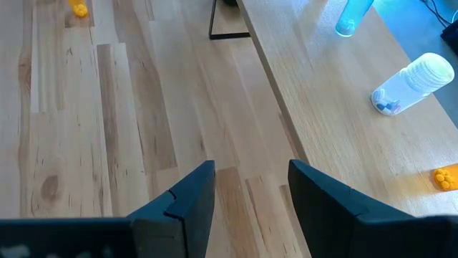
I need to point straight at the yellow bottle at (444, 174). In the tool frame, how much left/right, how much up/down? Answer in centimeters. right by 19 cm, down by 6 cm
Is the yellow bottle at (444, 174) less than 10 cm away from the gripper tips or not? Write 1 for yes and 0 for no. 0
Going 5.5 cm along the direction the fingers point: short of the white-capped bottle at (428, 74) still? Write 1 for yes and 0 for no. 1
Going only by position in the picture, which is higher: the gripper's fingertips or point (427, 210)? the gripper's fingertips
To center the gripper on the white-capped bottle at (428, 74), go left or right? right
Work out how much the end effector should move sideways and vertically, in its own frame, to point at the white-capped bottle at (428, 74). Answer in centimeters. right by 16 cm, up by 3 cm
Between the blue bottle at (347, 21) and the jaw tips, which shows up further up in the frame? the blue bottle at (347, 21)
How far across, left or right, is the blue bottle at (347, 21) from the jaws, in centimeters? right by 12 cm
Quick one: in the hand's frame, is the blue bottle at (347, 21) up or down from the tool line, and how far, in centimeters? up by 8 cm
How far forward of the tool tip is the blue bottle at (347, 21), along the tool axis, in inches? roughly 8 in
